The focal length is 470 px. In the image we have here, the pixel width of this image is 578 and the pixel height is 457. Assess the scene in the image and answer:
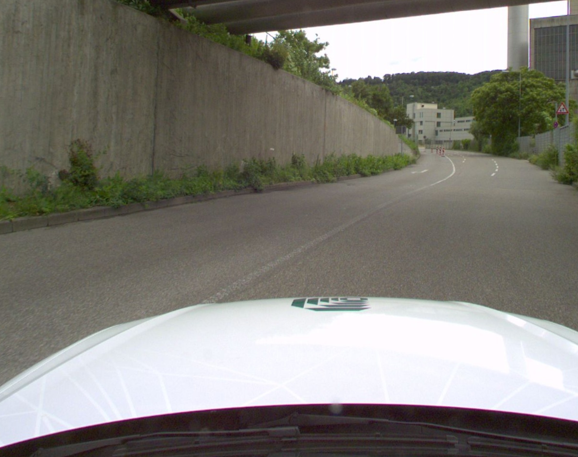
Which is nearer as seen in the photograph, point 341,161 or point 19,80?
point 19,80

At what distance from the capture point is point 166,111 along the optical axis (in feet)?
37.3

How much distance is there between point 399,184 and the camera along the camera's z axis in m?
15.8

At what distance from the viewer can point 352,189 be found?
13503 mm

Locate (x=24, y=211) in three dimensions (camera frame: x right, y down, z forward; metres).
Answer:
(-3.99, -0.31, 7.56)

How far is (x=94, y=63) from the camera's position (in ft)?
30.8

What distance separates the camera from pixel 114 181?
10.1m

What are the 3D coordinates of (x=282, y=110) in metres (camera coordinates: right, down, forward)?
(-0.23, -4.11, 16.19)

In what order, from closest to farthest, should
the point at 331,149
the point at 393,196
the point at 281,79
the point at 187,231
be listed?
the point at 187,231
the point at 393,196
the point at 281,79
the point at 331,149

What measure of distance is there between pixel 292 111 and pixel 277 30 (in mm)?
3185

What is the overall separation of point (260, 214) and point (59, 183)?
12.9ft

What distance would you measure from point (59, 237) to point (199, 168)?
569cm

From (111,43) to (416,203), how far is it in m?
7.37

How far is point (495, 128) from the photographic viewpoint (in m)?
70.2

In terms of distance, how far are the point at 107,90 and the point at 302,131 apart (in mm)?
9094

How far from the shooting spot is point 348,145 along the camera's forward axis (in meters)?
23.1

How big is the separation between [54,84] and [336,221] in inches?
231

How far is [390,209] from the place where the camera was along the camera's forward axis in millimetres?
9112

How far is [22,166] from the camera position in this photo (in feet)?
28.5

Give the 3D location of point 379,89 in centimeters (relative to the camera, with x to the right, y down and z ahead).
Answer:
(1215, -1789, 5907)

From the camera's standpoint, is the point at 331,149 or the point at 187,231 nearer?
the point at 187,231

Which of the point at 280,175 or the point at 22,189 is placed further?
the point at 280,175

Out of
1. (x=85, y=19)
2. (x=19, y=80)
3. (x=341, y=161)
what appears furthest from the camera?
(x=341, y=161)
